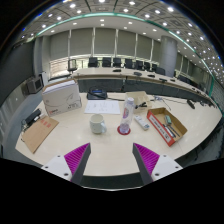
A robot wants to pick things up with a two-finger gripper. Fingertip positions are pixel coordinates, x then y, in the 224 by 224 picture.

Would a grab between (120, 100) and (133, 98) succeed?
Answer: No

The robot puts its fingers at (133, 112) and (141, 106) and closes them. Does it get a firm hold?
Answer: No

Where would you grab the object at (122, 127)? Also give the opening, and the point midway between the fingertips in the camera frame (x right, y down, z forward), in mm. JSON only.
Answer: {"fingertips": [[121, 104], [135, 102]], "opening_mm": 82, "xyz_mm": [85, -40, 445]}

